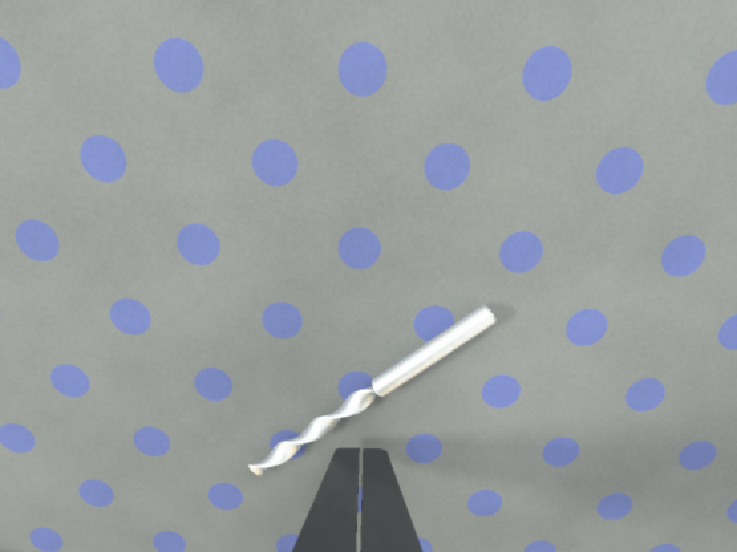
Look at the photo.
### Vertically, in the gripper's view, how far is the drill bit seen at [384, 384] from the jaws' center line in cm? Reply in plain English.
The gripper-frame vertical offset from the gripper line to the drill bit seen at [384, 384] comes out to 2.1 cm up.

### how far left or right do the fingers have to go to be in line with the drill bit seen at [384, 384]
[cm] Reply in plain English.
In the left-right direction, the drill bit seen at [384, 384] is displaced from the claw by 0.5 cm right.

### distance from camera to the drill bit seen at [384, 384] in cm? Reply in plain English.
The z-distance from the camera to the drill bit seen at [384, 384] is 9.6 cm.

